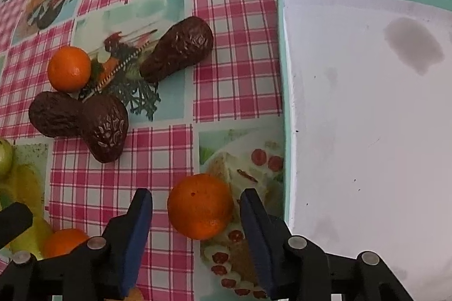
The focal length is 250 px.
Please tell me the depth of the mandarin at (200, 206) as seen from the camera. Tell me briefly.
Roughly 12.1cm from the viewpoint.
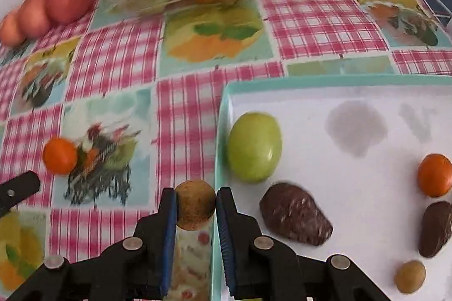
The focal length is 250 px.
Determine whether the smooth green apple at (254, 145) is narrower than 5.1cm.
yes
